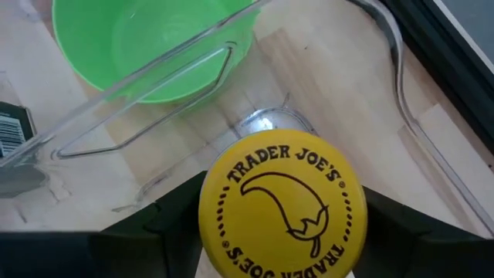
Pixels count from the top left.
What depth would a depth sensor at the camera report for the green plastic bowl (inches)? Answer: 7.1 inches
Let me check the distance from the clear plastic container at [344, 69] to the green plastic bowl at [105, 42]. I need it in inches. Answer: 7.0 inches
